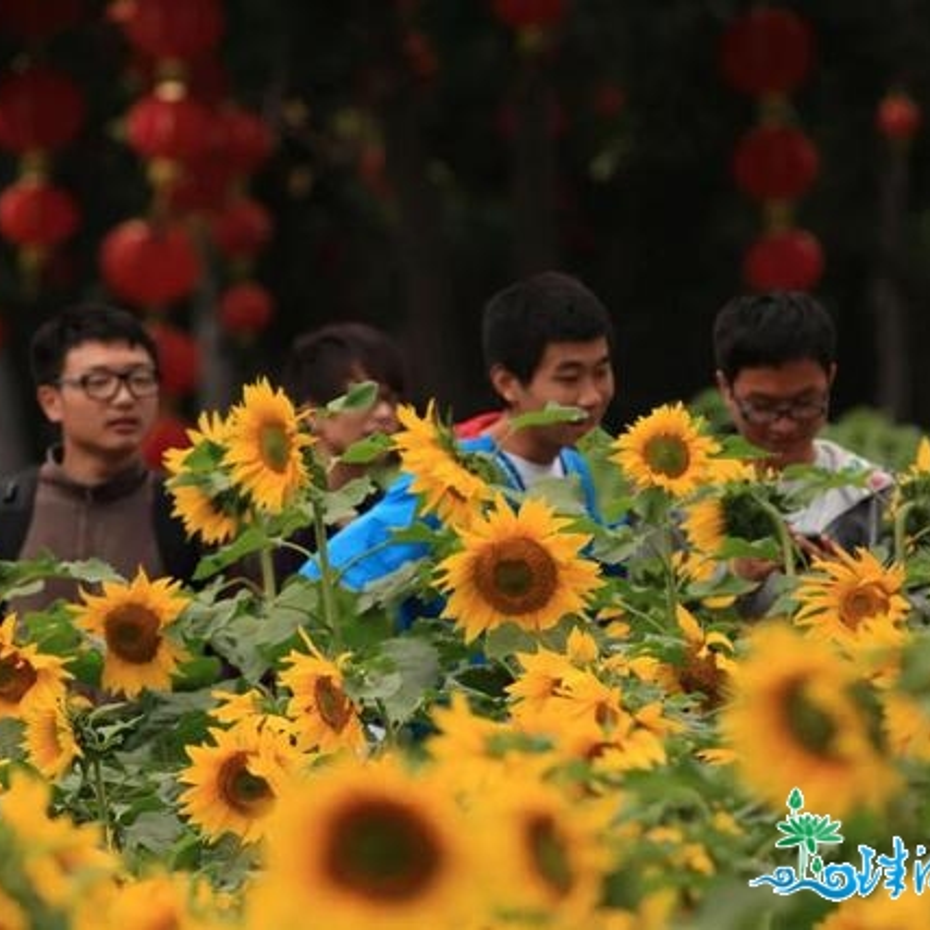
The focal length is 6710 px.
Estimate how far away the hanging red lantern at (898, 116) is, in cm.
3300.0
